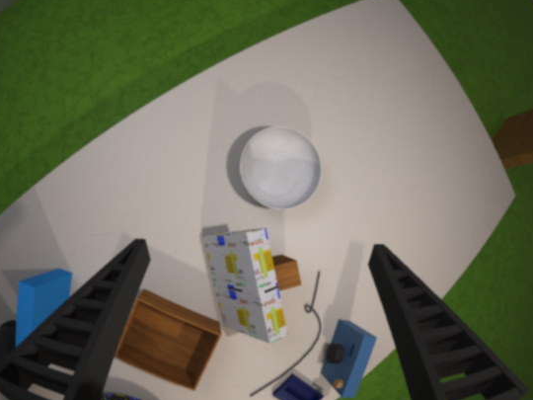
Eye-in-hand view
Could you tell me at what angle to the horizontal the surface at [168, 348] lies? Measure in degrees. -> 0°
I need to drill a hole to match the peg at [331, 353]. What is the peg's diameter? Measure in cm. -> 4.1 centimetres
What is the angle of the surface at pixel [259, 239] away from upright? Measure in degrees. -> 64°
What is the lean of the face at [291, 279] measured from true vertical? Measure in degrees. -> 90°
